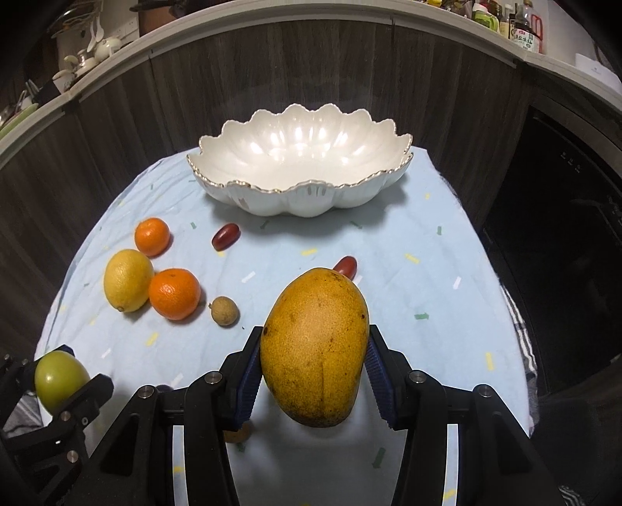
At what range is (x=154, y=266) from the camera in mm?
225

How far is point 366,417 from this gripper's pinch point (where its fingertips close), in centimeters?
7.0

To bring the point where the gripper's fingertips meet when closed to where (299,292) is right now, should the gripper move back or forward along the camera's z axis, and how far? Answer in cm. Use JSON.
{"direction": "back", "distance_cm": 2.4}

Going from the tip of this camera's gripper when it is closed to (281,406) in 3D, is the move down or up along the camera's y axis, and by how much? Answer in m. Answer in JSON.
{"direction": "down", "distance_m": 0.023}

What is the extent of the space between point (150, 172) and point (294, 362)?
473 mm

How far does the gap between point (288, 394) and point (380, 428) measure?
3.36 inches

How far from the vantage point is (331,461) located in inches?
4.54

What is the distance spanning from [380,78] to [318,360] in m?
0.588

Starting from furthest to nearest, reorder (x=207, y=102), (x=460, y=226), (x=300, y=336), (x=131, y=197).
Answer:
(x=207, y=102)
(x=131, y=197)
(x=460, y=226)
(x=300, y=336)

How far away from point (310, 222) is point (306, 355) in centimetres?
18.3

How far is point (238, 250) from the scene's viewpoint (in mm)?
235

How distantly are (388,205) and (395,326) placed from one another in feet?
0.497

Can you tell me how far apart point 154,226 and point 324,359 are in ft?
0.776

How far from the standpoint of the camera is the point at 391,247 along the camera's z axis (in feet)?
0.739

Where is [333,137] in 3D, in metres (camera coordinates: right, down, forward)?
(0.031, -0.214, 0.351)

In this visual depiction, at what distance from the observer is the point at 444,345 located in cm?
15.9

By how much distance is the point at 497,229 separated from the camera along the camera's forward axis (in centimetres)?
59.5

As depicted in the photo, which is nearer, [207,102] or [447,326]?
[447,326]

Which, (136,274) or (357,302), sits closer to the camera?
(357,302)

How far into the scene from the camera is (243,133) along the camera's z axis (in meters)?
0.333

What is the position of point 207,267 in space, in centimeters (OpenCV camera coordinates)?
(-10.6, 0.0, 22.2)

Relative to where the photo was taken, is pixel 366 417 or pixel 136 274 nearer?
pixel 366 417

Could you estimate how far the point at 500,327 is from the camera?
157 mm

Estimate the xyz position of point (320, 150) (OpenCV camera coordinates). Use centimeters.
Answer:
(1.1, -18.8, 35.3)

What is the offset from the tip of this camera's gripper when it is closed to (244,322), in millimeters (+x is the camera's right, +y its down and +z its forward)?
(-57, 7, 54)

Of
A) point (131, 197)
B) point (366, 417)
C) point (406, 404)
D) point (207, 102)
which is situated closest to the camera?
point (406, 404)

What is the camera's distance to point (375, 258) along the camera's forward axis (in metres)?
0.218
